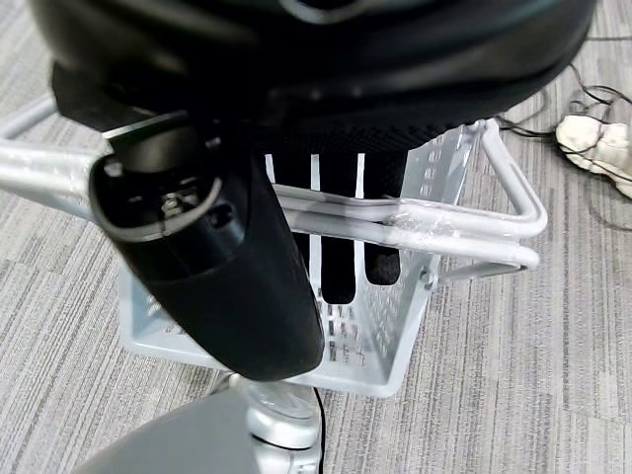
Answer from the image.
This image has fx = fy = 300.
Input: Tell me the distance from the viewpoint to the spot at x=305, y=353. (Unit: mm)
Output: About 91 mm.
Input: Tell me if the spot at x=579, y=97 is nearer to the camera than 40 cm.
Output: No.
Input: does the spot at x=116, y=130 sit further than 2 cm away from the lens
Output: Yes.
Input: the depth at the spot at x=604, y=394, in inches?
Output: About 23.2 in.
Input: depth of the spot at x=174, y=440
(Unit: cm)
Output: About 19.0 cm.
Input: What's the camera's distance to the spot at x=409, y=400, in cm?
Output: About 58.2 cm.
